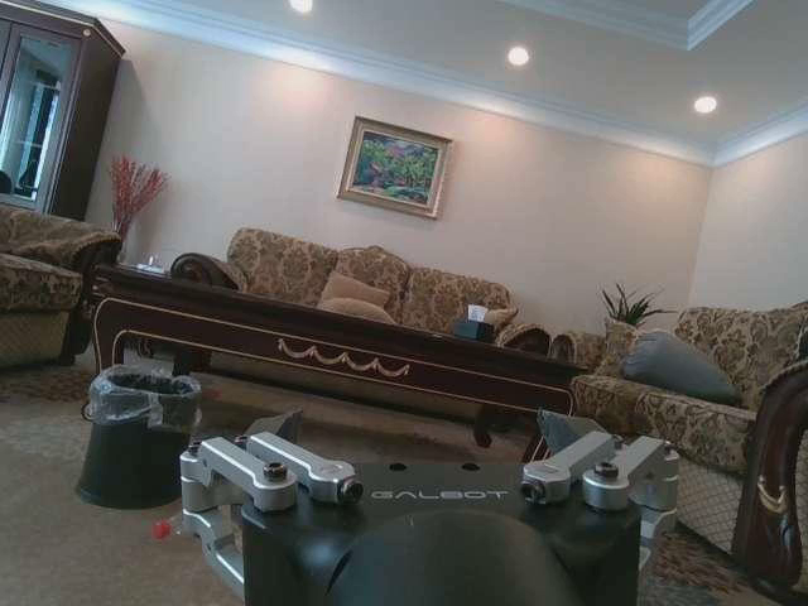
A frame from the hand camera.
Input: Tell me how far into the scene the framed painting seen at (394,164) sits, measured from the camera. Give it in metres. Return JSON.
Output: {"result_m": 3.92}
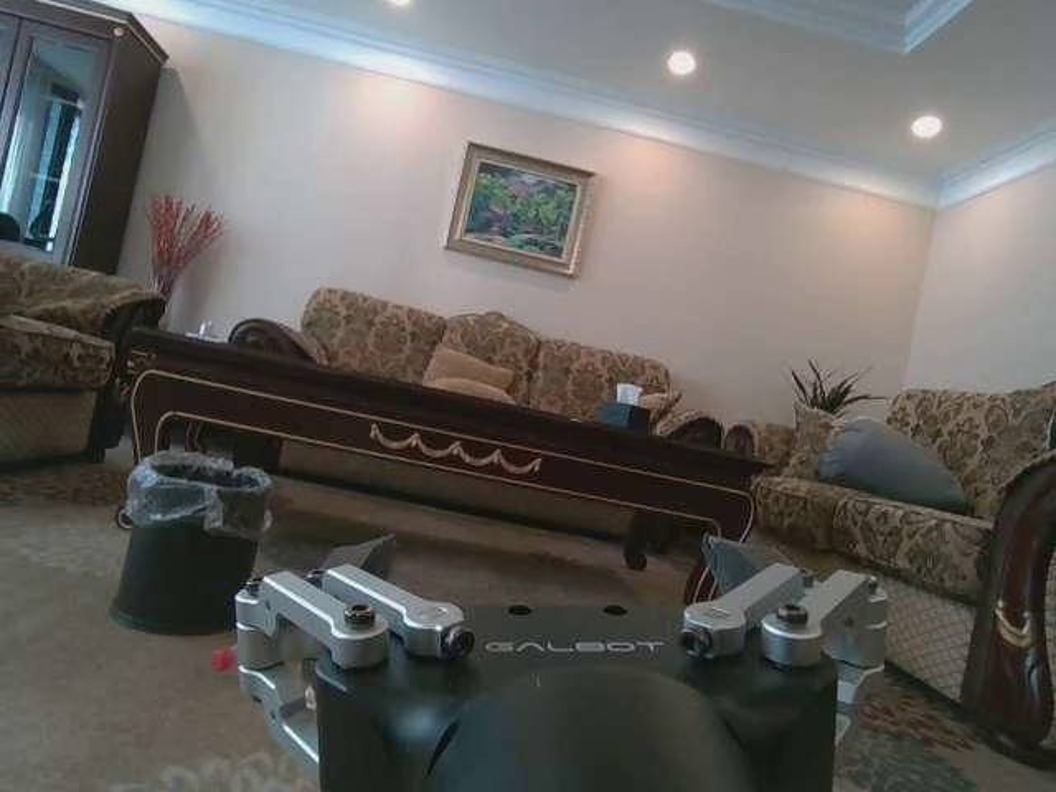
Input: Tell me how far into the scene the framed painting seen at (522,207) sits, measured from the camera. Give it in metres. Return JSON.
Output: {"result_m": 3.92}
